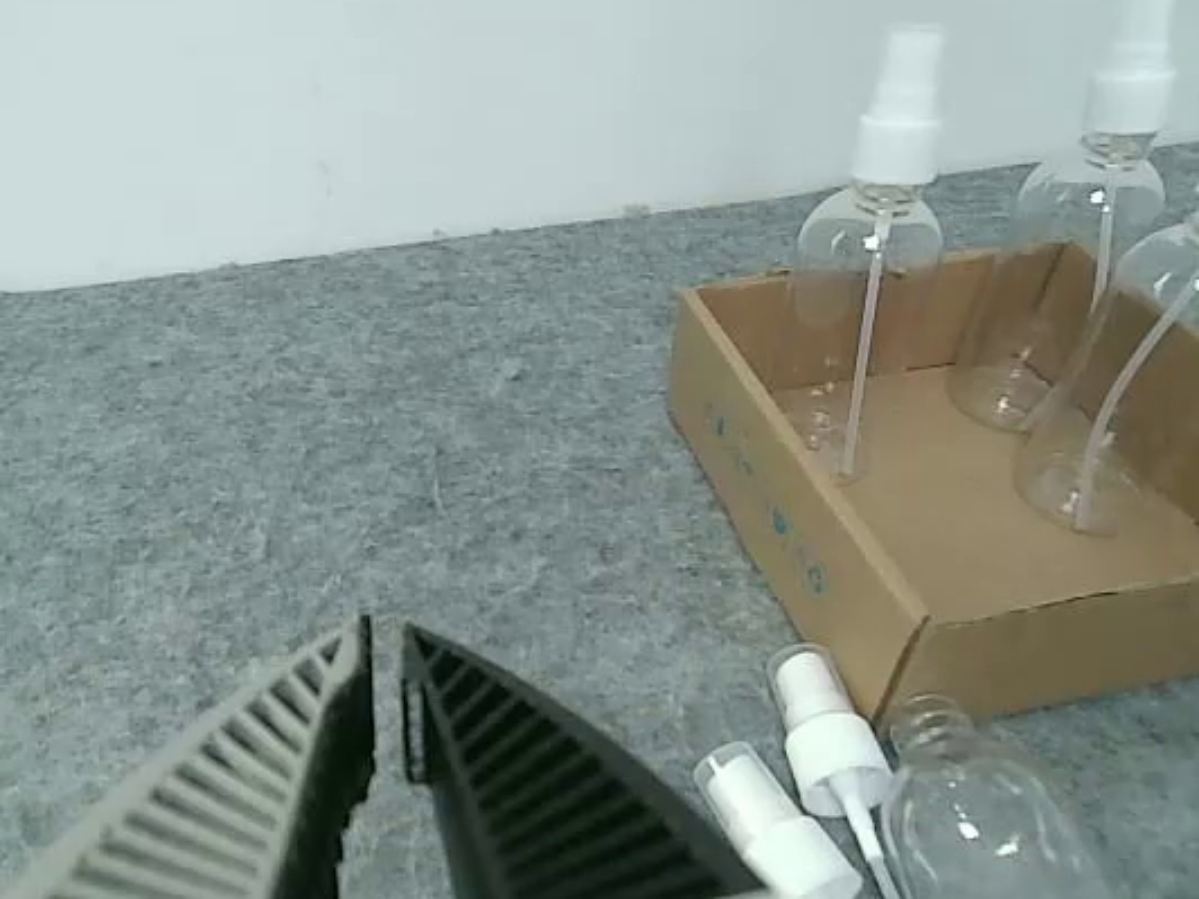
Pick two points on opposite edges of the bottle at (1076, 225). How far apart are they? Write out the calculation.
Physical span ≈ 13.2 cm
Endpoints: (971, 417), (1169, 58)
Span in pixels = √((1169 − 971)² + (417 − 58)²) = 410 px
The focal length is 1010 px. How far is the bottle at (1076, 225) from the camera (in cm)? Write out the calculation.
Distance from the camera = focal length × physical span ÷ span in pixels = 1010 × 13.2 ÷ 410 = 32.5 cm
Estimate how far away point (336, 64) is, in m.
0.430
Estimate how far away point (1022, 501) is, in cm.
34.8
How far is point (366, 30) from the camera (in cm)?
42.5
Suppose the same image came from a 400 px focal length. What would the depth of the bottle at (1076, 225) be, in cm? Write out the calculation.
Distance from the camera = focal length × physical span ÷ span in pixels = 400 × 13.2 ÷ 410 = 12.9 cm
